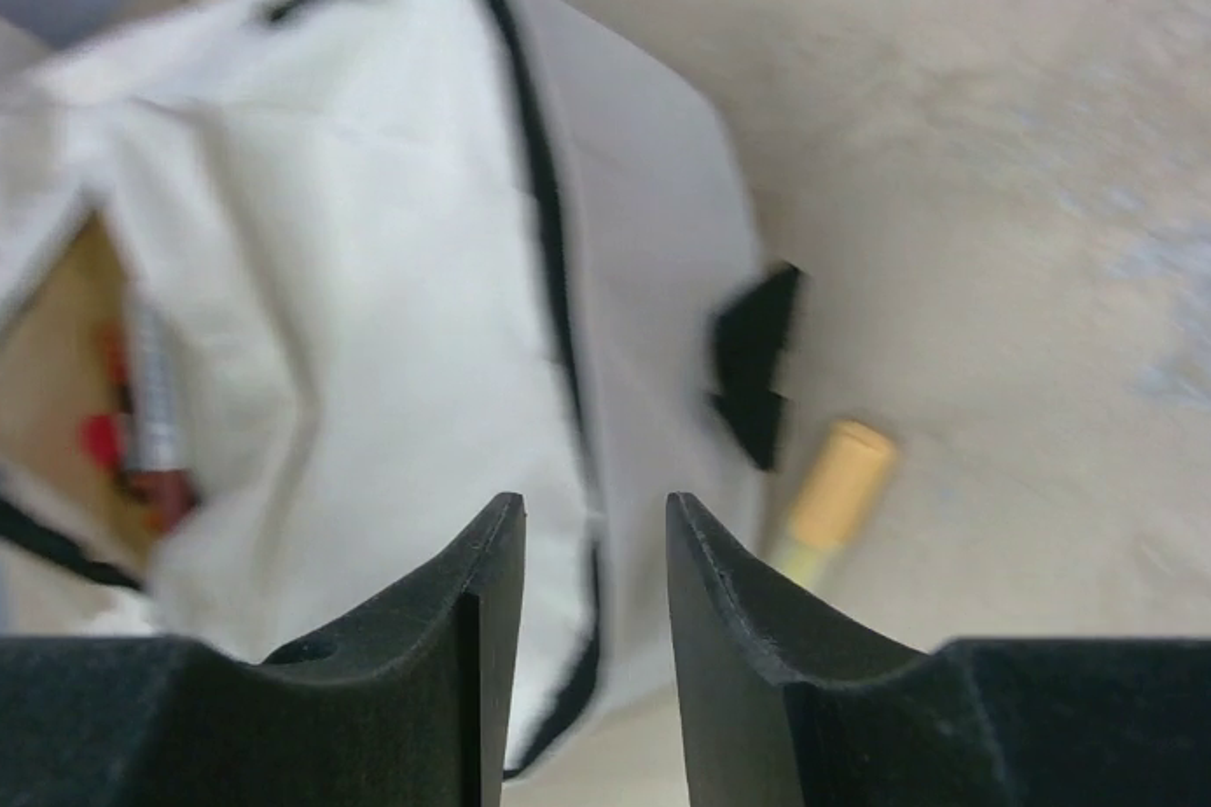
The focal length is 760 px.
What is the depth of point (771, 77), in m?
0.290
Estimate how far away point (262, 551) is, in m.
0.298
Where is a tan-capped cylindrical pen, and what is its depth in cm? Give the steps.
Pixel: (836, 488)
Edge pixels: (801, 487), (864, 521)
Apparent span = √((864 − 801)² + (521 − 487)²) = 72 px
Physical span ≈ 2.4 cm
Distance = focal length × physical span ÷ apparent span = 760 × 2.4 ÷ 72 = 25.3 cm
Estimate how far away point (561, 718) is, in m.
0.217
